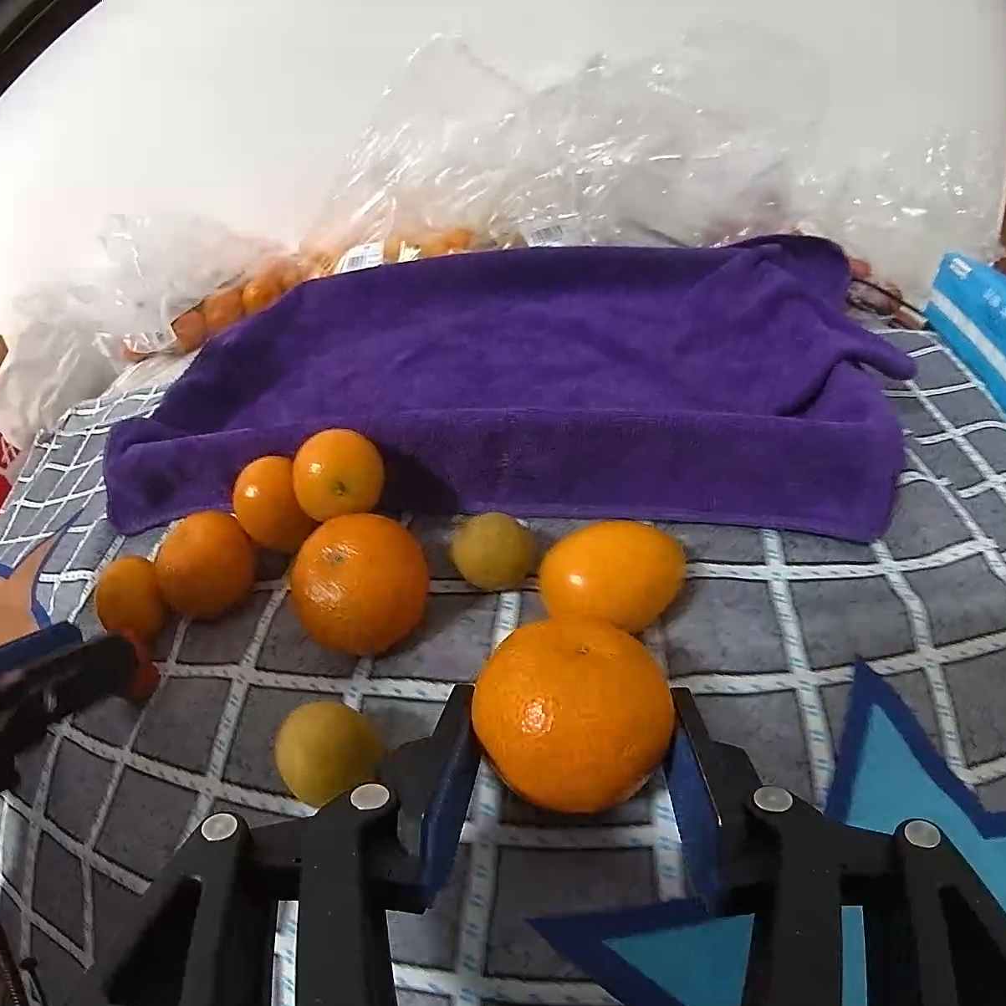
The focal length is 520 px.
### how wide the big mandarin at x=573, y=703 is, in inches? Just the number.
1.5

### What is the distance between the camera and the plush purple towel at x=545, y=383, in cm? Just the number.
22.5

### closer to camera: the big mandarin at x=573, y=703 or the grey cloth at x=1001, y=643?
big mandarin

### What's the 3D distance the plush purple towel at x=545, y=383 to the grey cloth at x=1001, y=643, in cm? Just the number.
21.2

